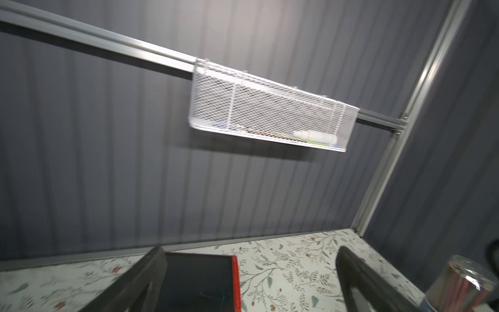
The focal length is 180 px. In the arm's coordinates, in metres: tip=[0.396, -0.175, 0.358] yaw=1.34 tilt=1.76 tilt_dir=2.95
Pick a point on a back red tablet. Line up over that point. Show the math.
Back red tablet: pixel (199, 280)
Going straight down, the gripper lands: below the picture
Error right in the picture ≈ -0.060 m
Error up in the picture ≈ 0.250 m
Picture right, in the arm's axes = (cos(yaw), sin(yaw)) = (cos(1.34), sin(1.34)) = (0.229, 0.973)
Picture up, in the arm's axes = (-sin(yaw), cos(yaw)) = (-0.973, 0.229)
Move = error right × picture right + error up × picture up = -0.060 × (0.229, 0.973) + 0.250 × (-0.973, 0.229) = (-0.257, -0.001) m
New position = tip + move = (0.396, -0.175) + (-0.257, -0.001) = (0.139, -0.176) m
Length of the move = √((-0.257)² + (-0.001)²) = 0.257 m
Lined up to begin with (within 0.02 m)? 0.257 ≥ 0.02, so no
